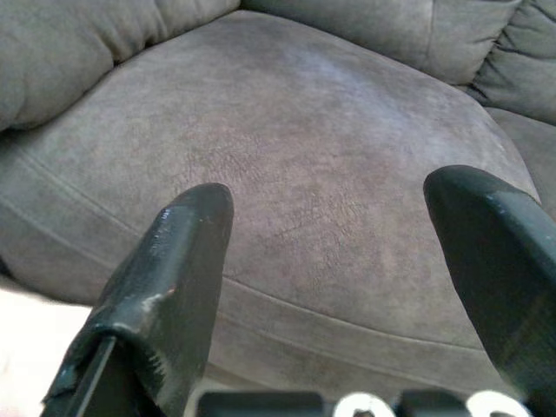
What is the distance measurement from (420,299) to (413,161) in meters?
0.131

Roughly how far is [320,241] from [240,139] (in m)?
0.108

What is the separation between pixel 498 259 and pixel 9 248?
0.357m

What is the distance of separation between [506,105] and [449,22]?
7.25 inches

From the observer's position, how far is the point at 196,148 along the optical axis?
285 mm

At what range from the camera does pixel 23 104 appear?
0.244 metres

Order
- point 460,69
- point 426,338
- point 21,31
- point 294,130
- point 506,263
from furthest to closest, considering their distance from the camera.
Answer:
1. point 460,69
2. point 294,130
3. point 426,338
4. point 21,31
5. point 506,263

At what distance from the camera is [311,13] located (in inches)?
23.08

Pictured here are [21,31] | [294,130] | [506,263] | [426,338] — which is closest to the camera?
[506,263]

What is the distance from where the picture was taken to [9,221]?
277mm

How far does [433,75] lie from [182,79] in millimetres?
478

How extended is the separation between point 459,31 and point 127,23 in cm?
53.3

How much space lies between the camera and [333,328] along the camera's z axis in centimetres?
27.9

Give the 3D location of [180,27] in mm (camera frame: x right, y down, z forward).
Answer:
(-118, -209, 424)

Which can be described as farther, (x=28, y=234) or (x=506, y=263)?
(x=28, y=234)

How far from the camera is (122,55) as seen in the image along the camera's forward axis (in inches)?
13.10

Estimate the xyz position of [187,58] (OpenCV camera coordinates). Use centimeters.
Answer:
(-9.4, -14.6, 36.2)

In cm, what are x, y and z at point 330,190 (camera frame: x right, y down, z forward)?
(4.3, -0.8, 29.0)

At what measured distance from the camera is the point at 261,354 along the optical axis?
1.016ft

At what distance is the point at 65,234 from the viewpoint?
0.891 feet

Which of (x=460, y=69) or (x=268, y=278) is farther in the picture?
(x=460, y=69)

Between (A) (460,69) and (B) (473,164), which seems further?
(A) (460,69)

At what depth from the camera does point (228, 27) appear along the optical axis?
1.526 feet
